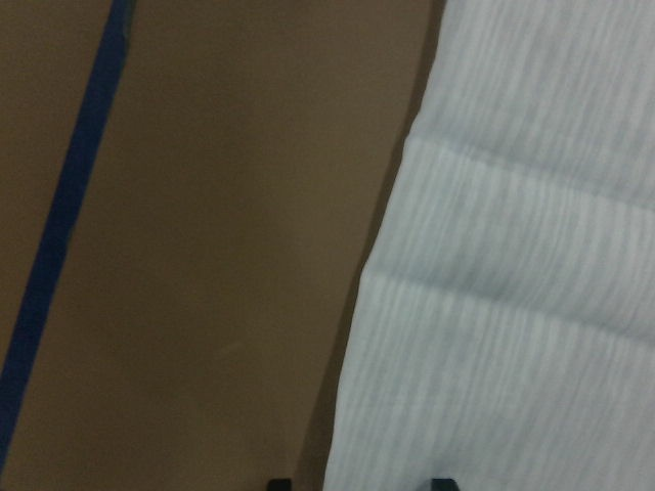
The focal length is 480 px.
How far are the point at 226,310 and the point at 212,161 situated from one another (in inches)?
1.90

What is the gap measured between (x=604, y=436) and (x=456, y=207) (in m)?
0.085

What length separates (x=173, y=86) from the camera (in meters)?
0.153

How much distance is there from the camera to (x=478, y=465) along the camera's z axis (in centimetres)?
14.9

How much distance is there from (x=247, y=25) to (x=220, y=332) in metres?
0.099

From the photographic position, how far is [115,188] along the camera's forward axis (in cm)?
15.4

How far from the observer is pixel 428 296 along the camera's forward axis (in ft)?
0.490

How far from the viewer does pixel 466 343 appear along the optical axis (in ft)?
0.489

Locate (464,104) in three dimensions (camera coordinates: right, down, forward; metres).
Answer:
(0.042, -0.045, 0.148)

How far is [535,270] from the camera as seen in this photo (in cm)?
14.8

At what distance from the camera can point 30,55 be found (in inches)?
6.08

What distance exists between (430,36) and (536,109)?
40mm

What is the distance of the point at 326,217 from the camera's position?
152 millimetres

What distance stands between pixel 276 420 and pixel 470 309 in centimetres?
7.1

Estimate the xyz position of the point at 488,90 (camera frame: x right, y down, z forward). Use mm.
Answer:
(50, -49, 148)

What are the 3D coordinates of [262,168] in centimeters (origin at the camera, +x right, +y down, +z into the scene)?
(-2.1, -2.6, 15.2)

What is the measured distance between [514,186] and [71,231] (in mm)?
142

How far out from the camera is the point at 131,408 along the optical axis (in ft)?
0.509
